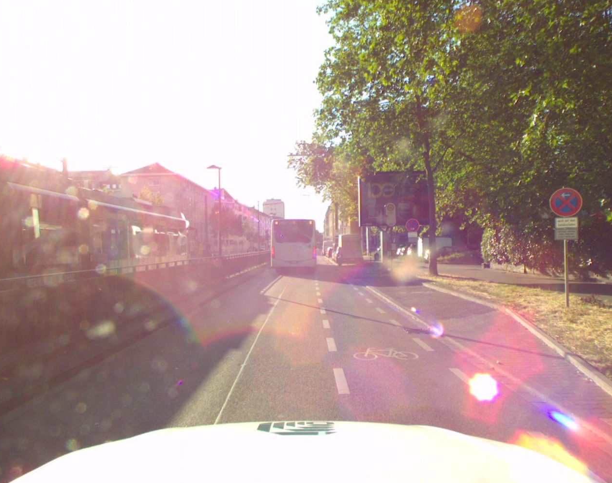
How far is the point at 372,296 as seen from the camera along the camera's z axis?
1455 centimetres

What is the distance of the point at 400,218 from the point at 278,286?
31.8 ft

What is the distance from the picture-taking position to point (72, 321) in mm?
6609

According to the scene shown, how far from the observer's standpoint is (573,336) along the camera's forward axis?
7.07 m

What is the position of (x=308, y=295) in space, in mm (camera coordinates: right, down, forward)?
(64, 1681, 14843)

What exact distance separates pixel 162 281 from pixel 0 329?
572 cm

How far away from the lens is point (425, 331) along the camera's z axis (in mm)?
8439

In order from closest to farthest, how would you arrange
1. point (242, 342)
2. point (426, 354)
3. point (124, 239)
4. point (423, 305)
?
1. point (426, 354)
2. point (242, 342)
3. point (423, 305)
4. point (124, 239)

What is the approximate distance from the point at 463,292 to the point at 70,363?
10.9 m

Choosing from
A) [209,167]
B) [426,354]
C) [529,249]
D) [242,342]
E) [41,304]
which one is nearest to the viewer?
[41,304]

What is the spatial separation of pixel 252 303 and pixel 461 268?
1926cm

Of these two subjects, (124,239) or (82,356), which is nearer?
(82,356)

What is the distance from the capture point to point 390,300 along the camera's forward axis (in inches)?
513

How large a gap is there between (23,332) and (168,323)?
3758mm

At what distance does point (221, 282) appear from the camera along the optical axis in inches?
678

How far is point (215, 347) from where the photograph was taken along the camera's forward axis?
7.13 metres

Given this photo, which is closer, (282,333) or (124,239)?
(282,333)

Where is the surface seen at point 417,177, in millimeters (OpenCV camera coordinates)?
(5104, -2907, 21886)

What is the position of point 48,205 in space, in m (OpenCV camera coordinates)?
(-6.02, -0.83, 10.74)

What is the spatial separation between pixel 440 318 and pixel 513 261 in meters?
16.2

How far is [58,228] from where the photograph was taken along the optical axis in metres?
11.1

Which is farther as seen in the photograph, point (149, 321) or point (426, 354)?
point (149, 321)

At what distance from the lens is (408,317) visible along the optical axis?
33.5 ft
